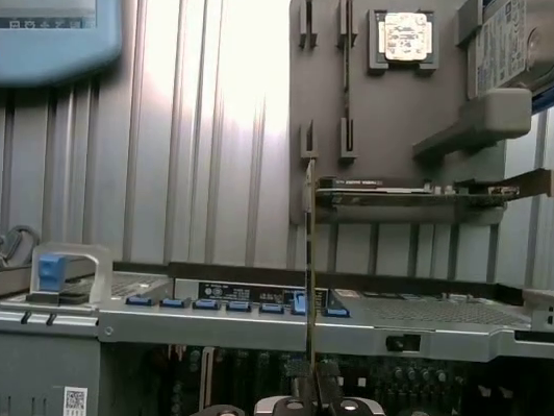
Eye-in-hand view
Query: is the square silver processor chip at (407, 29) thinner than 10 centimetres across
Return a boolean.
Result: true
